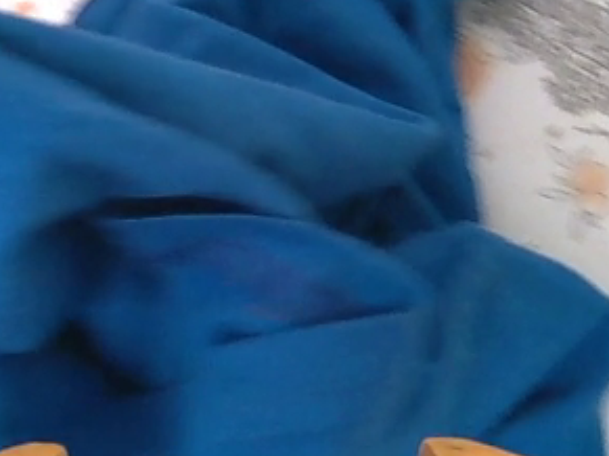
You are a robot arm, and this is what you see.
So how far away from us is the point at (147, 360) in this picture?
(A) 75.0 cm
(B) 15.9 cm
(C) 34.5 cm
(D) 163.1 cm
(B) 15.9 cm

distance camera the point at (95, 199)
(A) 23.0 cm
(B) 13.4 cm
(B) 13.4 cm

How far does the point at (229, 352) lie from the point of view of this shot?
(A) 30.1 cm
(B) 15.2 cm
(B) 15.2 cm

Is the distance from the camera to the point at (235, 55) smaller than the distance from the camera to the point at (120, 450)?
(A) No
(B) Yes
(A) No

depth of the point at (258, 147)
(A) 18.4 cm
(B) 10.2 cm
(A) 18.4 cm

Give the depth of the point at (363, 417) relative to the camera.
(A) 8.8 cm
(B) 16.0 cm
(C) 29.1 cm
(D) 4.9 cm
(B) 16.0 cm

What distance separates the point at (235, 55) from the point at (120, 450)?
(A) 27.9 cm
(B) 17.3 cm
(B) 17.3 cm

